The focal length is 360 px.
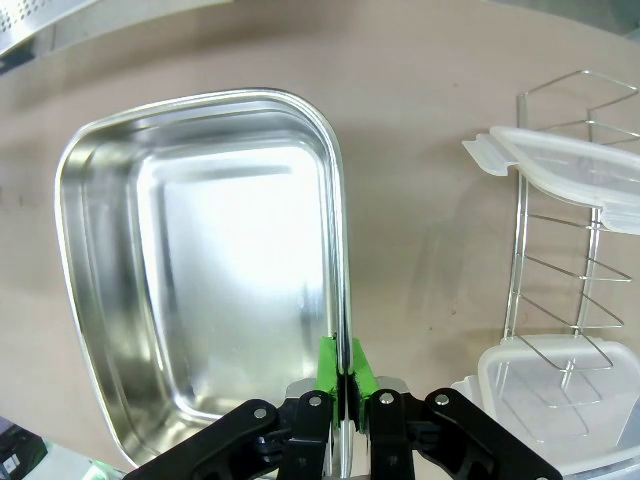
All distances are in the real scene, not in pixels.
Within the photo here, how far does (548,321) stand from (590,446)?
140 mm

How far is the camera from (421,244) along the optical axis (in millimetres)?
316

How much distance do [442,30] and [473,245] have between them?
202 mm

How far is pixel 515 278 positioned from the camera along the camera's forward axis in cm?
31.0

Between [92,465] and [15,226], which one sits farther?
[92,465]

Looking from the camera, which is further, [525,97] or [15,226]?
[15,226]

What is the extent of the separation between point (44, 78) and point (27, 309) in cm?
31.6

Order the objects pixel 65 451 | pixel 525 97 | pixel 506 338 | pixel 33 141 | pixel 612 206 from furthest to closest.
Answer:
pixel 65 451
pixel 33 141
pixel 506 338
pixel 525 97
pixel 612 206

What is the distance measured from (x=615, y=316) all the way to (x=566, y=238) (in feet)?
0.401

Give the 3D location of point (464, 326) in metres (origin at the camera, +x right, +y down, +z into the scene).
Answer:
(0.139, 0.075, 0.324)

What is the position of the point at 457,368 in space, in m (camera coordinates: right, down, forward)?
(0.138, 0.121, 0.333)

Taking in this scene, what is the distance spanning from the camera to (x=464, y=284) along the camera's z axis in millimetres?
318

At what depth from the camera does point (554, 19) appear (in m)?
0.258

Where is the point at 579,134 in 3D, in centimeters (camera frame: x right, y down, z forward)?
(25.4, -11.1, 27.7)

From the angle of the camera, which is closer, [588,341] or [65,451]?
[588,341]

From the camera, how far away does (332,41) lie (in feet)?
0.960

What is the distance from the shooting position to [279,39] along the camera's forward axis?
0.975ft

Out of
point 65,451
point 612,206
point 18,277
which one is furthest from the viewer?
point 65,451

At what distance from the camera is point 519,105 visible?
282 millimetres

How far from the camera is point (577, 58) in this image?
0.263 metres

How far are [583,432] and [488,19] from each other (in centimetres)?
40.2

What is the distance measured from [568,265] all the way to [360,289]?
21.2 cm

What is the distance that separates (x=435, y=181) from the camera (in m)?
0.305
